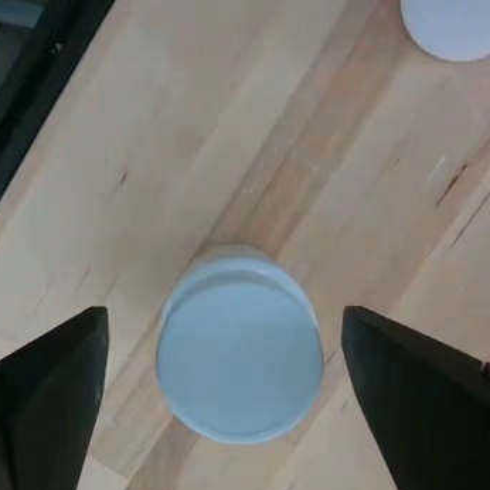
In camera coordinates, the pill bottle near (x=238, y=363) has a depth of 0.096 metres.
